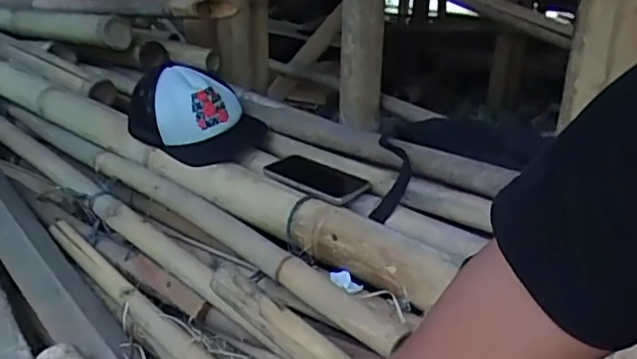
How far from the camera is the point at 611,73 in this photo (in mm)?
837

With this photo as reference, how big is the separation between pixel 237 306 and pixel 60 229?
16.87 inches

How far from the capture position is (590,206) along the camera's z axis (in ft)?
0.821

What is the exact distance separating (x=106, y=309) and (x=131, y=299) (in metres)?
0.039

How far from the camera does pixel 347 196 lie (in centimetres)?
83.8

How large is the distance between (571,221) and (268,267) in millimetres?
569

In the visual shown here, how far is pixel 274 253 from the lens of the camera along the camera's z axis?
2.582 feet

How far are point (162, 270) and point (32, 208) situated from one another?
304mm

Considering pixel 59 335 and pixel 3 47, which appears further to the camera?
pixel 3 47

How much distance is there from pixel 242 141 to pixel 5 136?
0.543 m

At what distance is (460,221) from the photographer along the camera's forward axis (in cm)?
78.7

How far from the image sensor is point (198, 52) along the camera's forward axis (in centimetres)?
124.5

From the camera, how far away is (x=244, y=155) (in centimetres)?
94.4

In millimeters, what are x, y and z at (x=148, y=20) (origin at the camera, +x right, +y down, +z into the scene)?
(-368, -344, 1265)

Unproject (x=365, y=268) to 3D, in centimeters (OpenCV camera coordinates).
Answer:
(6.2, 11.8, 77.3)

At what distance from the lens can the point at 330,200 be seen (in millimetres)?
842

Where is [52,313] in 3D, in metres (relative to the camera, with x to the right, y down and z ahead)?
(-0.318, 0.161, 0.700)

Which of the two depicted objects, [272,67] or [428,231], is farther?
[272,67]

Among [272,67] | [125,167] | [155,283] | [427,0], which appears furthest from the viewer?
[427,0]

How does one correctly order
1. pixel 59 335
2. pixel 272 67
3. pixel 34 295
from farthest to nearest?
1. pixel 272 67
2. pixel 34 295
3. pixel 59 335

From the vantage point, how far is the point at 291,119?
101.2cm

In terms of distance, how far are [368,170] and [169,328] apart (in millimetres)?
364

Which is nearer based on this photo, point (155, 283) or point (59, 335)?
point (59, 335)
